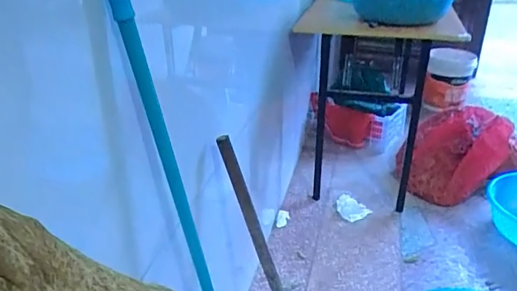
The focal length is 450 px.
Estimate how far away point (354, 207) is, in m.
1.916
